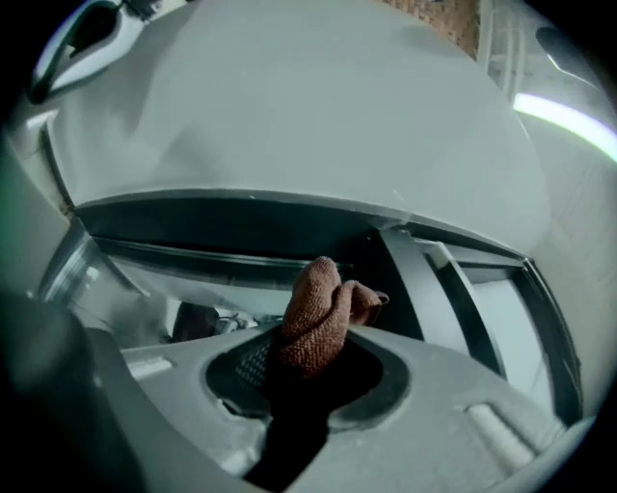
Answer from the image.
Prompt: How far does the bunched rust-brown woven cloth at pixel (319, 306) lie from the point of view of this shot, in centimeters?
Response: about 7.8 centimeters

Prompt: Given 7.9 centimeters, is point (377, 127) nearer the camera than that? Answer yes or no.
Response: no

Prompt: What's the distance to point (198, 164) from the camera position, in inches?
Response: about 6.5 inches

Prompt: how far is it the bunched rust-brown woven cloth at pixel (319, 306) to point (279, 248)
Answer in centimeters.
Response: about 15.7 centimeters

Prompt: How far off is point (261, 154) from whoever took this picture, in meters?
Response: about 0.168 meters

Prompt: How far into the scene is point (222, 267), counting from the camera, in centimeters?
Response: about 25.4 centimeters

